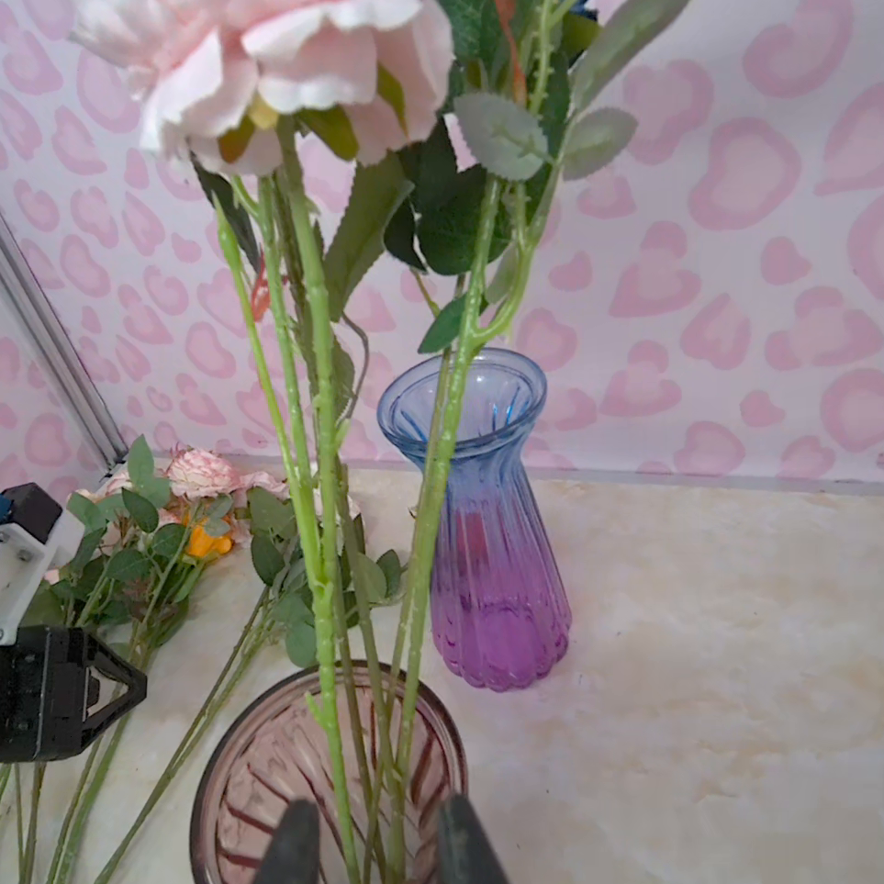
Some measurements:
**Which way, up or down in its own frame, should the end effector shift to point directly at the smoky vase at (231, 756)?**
down

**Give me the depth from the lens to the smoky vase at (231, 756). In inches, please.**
9.0 in

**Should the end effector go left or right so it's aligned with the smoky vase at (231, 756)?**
left

